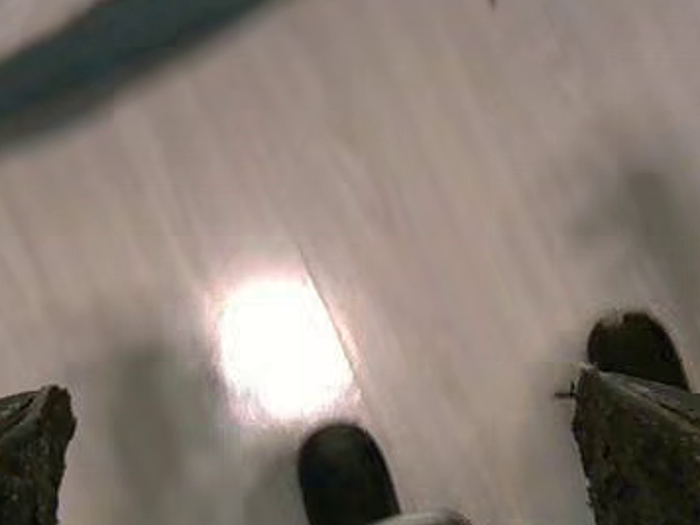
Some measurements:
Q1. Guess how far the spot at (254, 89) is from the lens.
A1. About 618 mm.

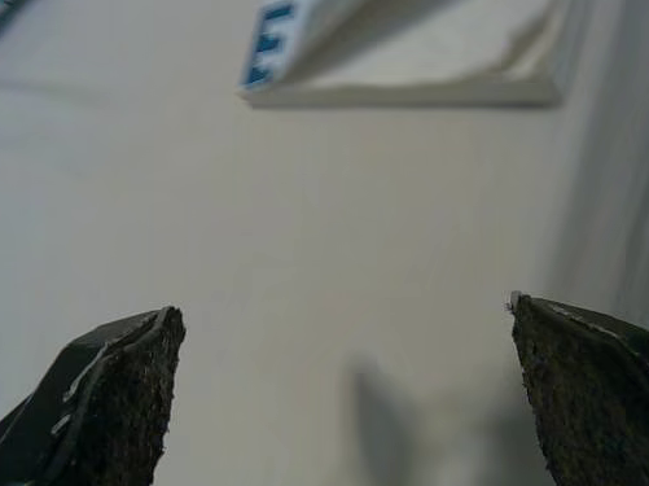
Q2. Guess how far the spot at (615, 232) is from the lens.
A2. About 183 mm.

